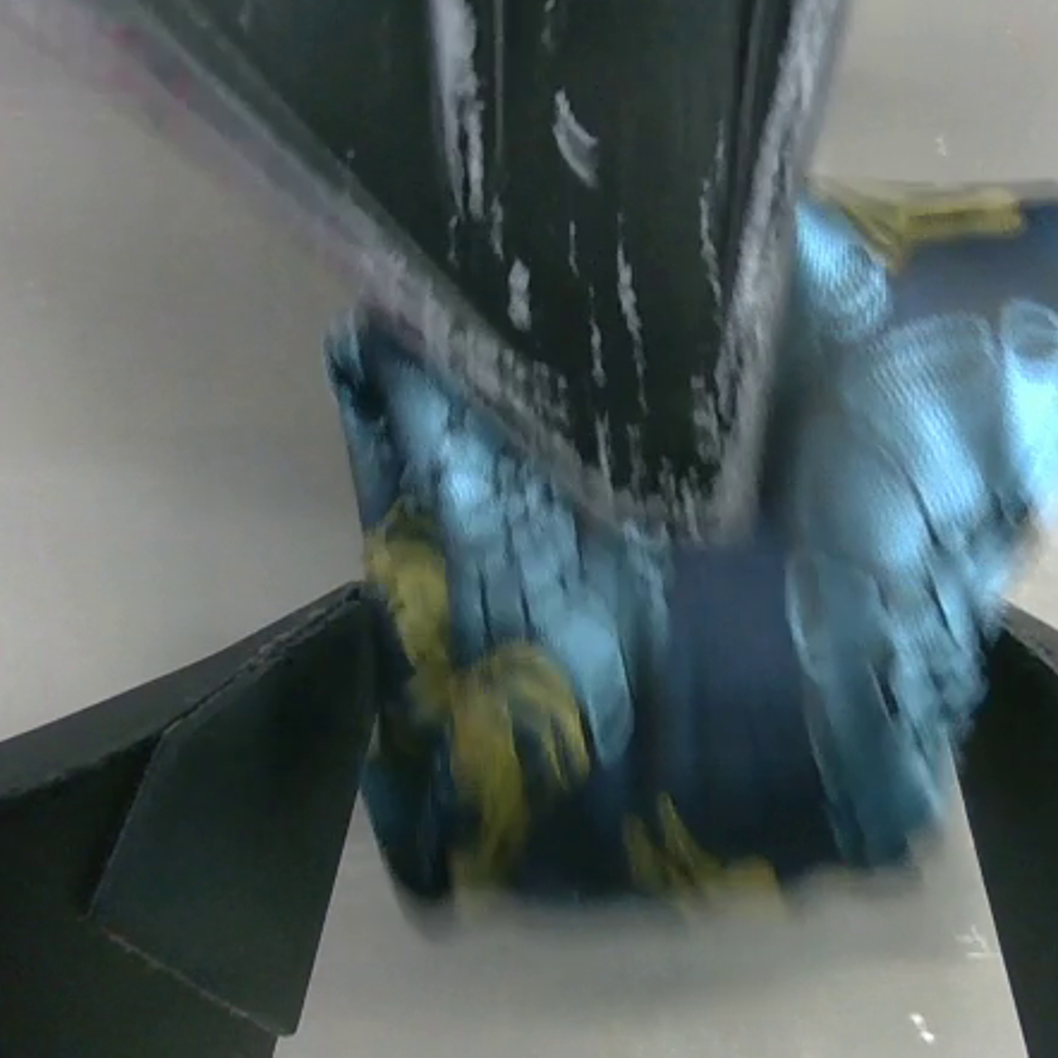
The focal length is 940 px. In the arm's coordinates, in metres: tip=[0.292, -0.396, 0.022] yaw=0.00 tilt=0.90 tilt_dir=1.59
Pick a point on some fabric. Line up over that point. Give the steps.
Fabric: at (628, 712)
Going straight down, the gripper lands at: (655, 605)
Offset right in the image ≈ 0.000 m
Offset up in the image ≈ -0.005 m
Image right, in the arm's axes = (cos(yaw), sin(yaw)) = (cos(0.00), sin(0.00)) = (1.000, 0.000)
Image up, in the arm's axes = (-sin(yaw), cos(yaw)) = (0.000, 1.000)
Move = offset right × image right + offset up × image up = 0.000 × (1.000, 0.000) + (-0.005) × (0.000, 1.000) = (0.000, -0.005) m
Target = tip + move = (0.292, -0.396) + (0.000, -0.005) = (0.292, -0.401) m
Length of the move = √(0.000² + (-0.005)²) = 0.005 m
Lined up already (within 0.02 m)? 0.005 < 0.02, so yes
